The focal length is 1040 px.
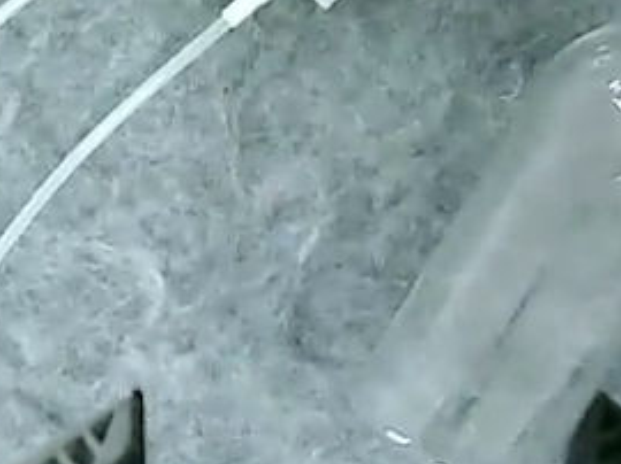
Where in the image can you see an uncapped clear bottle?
(569, 228)

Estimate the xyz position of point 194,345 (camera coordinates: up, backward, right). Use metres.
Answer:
(-0.026, -0.235, -0.027)

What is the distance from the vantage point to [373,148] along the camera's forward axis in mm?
227

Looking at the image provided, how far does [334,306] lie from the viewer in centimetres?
23.1

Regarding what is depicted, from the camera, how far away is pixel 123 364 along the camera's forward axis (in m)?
0.24

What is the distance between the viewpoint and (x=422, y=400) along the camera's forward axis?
0.23 metres

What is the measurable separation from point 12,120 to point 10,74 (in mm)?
10

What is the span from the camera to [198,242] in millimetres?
232

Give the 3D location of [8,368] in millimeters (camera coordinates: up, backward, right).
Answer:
(-32, -238, -71)

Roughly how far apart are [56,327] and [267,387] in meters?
0.05

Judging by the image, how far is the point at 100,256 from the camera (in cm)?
23.4

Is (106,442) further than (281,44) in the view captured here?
No

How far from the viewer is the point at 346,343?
0.760ft

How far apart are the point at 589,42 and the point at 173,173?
9.2 centimetres

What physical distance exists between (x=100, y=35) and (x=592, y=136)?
10.8cm

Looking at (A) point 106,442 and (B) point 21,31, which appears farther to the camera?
(B) point 21,31

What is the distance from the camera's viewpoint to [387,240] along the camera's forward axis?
0.23 m
